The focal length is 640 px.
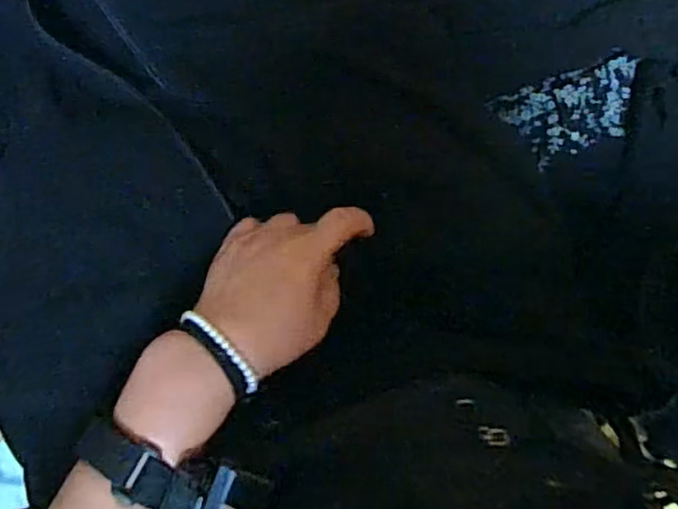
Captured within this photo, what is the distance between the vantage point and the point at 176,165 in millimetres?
471

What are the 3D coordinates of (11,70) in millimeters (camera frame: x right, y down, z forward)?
(-287, -160, 512)

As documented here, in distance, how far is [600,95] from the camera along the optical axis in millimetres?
496

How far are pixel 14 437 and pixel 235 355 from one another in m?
0.195

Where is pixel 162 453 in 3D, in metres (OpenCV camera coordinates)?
(-0.093, 0.100, 0.340)

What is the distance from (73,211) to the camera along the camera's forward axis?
0.461 m

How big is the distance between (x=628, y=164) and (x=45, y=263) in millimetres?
434

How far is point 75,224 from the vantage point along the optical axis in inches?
18.08

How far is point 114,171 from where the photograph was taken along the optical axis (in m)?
0.472

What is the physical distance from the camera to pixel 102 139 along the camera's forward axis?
482mm

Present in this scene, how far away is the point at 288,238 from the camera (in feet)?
1.359

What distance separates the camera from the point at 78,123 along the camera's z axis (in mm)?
488

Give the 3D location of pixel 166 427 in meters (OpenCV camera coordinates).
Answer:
(-0.093, 0.089, 0.347)

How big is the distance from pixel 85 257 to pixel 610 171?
391 millimetres

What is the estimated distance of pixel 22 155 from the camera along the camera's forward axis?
1.554 ft

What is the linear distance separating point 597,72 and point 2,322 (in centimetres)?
46.7

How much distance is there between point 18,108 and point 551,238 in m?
0.432

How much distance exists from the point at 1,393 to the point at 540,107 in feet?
1.470
